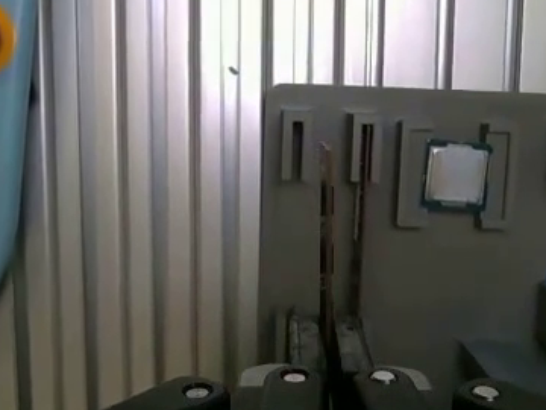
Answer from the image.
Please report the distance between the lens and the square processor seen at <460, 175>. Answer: 0.319 meters or so.
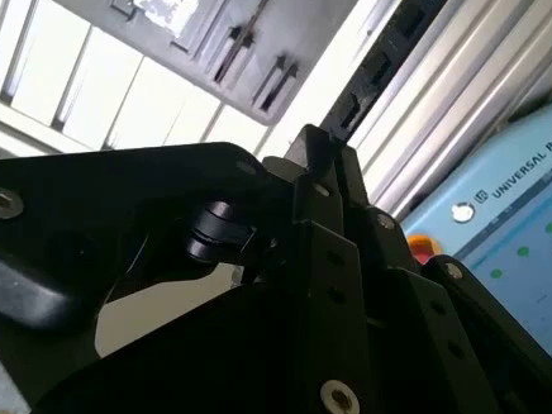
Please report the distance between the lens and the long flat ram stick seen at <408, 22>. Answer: 0.139 meters or so.
